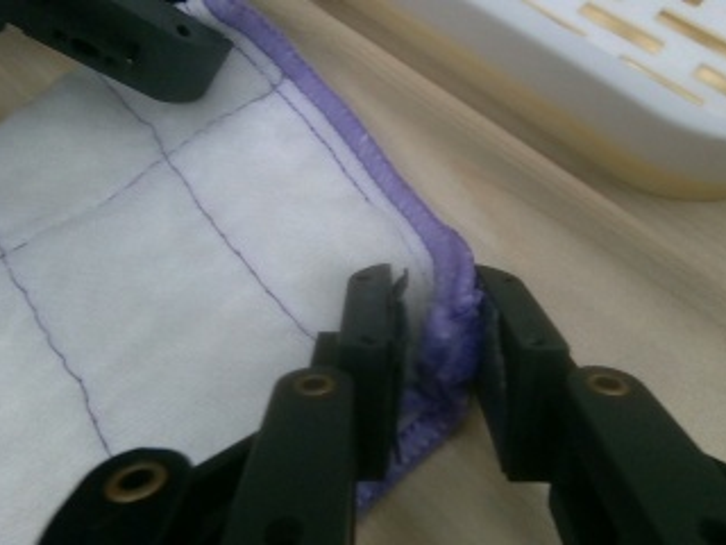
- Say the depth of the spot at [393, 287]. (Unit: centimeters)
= 9.0
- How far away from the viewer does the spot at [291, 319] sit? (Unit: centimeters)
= 9.9
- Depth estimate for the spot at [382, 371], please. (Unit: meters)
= 0.071
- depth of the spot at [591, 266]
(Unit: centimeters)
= 11.4
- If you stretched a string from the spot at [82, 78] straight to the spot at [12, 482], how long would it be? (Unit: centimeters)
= 11.3
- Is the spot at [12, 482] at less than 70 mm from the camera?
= no
